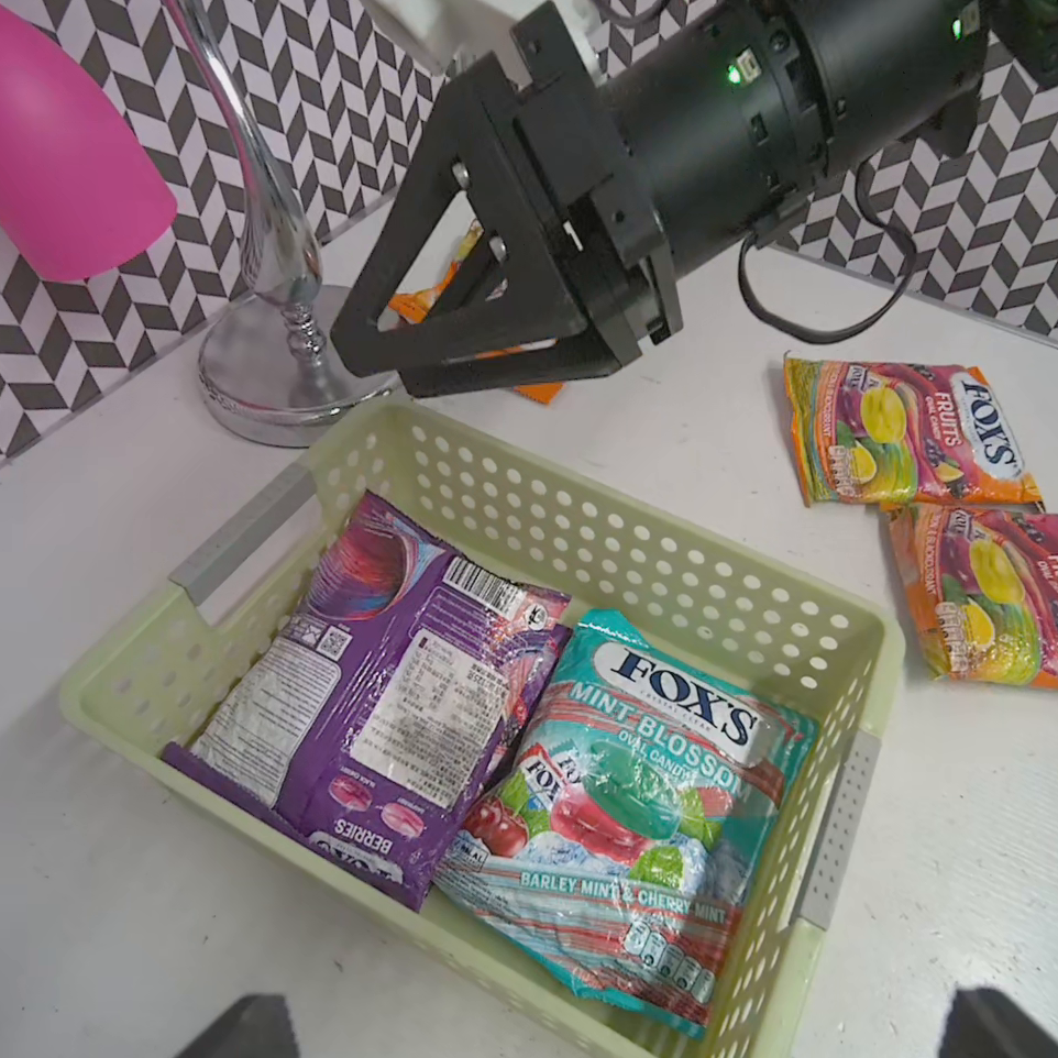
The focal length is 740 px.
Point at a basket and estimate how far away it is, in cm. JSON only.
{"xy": [729, 609], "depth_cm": 37.5}
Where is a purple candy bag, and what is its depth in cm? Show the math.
Location: (355, 742)
Endpoints: (282, 630), (502, 760)
Size in pixels = √((502 - 282)² + (760 - 630)²) = 256 px
True size ≈ 12.3 cm
Depth = focal length · true size / size in pixels = 740 · 12.3 / 256 = 35.6 cm
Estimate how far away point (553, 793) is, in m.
0.33
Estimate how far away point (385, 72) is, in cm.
65.2
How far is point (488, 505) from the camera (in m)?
0.42
